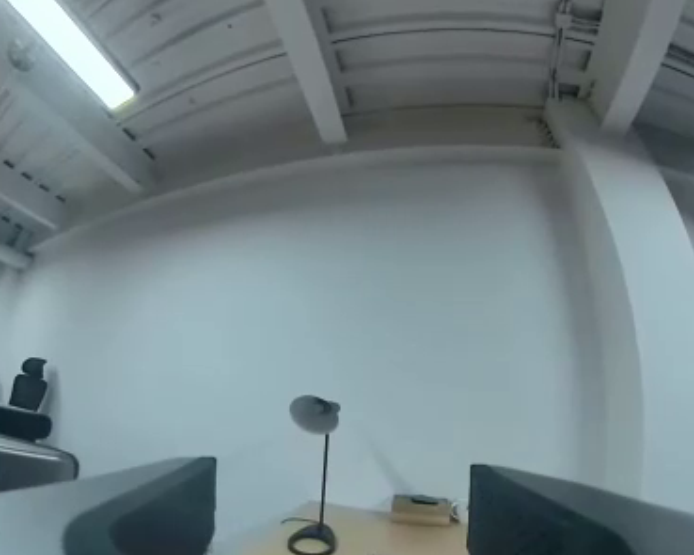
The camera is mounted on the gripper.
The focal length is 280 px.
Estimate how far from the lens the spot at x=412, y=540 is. about 0.674 meters
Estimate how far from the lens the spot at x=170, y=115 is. about 1.858 meters
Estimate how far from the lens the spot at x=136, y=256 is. about 1.982 meters
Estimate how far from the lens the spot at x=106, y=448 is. about 1.335 meters
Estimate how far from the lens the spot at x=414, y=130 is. about 1.673 meters
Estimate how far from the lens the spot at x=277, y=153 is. about 1.858 meters
